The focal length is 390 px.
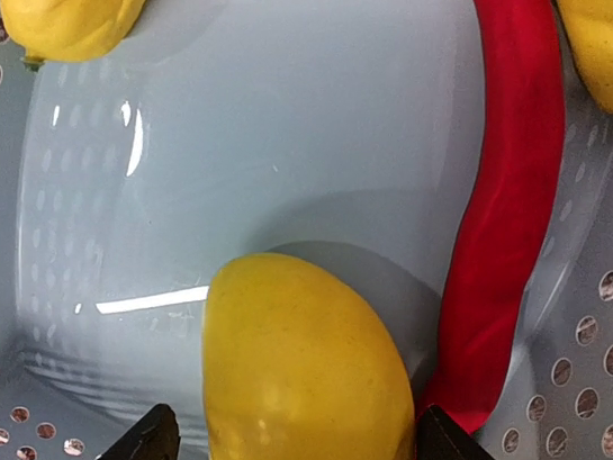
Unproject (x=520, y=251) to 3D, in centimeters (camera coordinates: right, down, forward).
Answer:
(5.4, 0.5, 8.7)

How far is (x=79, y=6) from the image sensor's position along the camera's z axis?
6.8 centimetres

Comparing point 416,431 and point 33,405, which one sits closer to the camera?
point 416,431

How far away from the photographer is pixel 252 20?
3.74 inches

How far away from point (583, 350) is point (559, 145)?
2.21 inches

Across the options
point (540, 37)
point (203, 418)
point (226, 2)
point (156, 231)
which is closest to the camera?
point (540, 37)

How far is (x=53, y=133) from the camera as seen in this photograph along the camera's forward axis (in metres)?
0.108

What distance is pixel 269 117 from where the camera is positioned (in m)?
0.102

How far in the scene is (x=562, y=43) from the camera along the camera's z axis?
8.4cm

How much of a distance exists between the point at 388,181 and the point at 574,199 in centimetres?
5.9

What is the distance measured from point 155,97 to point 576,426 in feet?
0.491

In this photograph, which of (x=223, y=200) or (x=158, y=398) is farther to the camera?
(x=158, y=398)

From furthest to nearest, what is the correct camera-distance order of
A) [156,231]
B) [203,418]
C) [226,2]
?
1. [203,418]
2. [156,231]
3. [226,2]

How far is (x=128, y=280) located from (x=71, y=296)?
0.029m

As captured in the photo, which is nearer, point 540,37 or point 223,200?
point 540,37

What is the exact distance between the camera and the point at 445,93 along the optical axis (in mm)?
96

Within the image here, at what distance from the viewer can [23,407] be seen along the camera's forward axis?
0.123 meters

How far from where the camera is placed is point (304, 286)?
0.087 metres

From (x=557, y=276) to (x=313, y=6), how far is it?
0.353ft

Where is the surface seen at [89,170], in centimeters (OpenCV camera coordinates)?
(-7.0, -2.0, 11.1)

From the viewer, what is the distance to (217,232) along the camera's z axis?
11.2cm

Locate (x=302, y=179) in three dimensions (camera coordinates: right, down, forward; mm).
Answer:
(-1, -14, 106)
